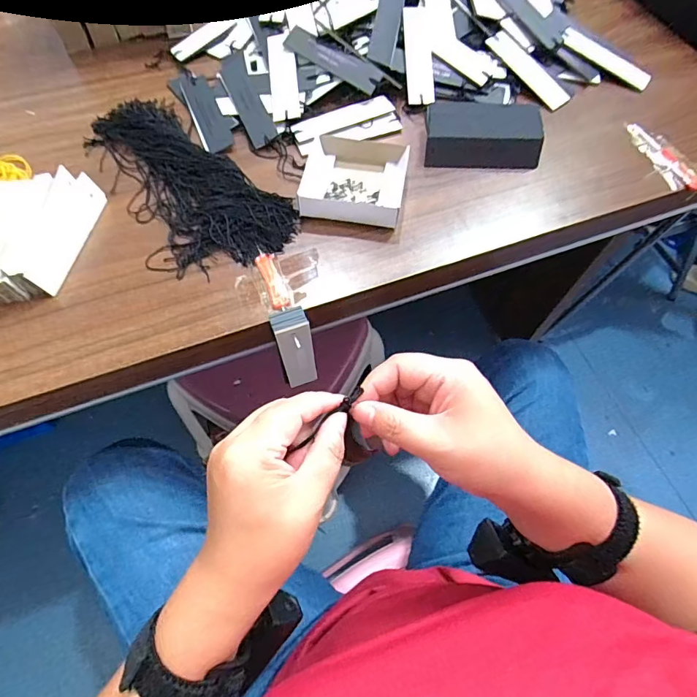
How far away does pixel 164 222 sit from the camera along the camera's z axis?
461 mm

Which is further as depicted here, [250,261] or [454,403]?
[250,261]

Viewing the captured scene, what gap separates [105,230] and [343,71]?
1.084ft

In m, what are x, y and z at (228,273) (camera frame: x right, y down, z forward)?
(-0.119, -0.074, 0.434)

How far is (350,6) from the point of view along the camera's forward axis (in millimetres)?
549

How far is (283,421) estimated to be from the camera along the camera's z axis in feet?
0.801

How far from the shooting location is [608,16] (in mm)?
641

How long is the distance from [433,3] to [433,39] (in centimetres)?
5.5

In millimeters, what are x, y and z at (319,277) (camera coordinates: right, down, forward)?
(-28, -70, 434)

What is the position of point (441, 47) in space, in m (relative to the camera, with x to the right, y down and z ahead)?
(0.116, -0.373, 0.546)

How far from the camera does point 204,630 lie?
23.1 centimetres

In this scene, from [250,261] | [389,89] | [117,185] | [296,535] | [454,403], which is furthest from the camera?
[389,89]

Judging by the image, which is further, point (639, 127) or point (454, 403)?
point (639, 127)

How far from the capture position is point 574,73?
1.828 ft

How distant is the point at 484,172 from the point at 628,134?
0.612 ft

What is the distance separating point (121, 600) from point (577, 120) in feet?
2.374

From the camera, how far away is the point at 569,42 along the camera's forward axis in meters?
0.568

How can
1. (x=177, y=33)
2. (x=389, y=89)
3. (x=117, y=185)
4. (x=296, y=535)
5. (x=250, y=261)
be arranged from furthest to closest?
(x=177, y=33) → (x=389, y=89) → (x=117, y=185) → (x=250, y=261) → (x=296, y=535)

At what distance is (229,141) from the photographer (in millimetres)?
512

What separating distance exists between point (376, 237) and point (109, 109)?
0.375 metres

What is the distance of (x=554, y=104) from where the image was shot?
1.771 feet

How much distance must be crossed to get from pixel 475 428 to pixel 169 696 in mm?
217
